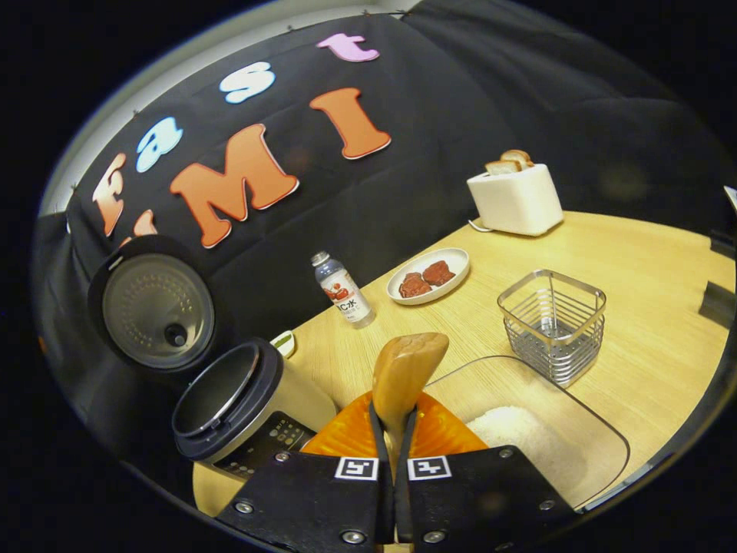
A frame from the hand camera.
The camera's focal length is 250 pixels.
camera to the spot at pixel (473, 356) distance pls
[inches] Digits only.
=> 12.0
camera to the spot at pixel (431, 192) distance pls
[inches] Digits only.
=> 29.5
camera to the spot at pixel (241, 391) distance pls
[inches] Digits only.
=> 7.4
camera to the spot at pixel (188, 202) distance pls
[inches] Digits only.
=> 23.2
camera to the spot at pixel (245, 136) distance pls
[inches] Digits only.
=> 22.2
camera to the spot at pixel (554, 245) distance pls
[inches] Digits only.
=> 15.9
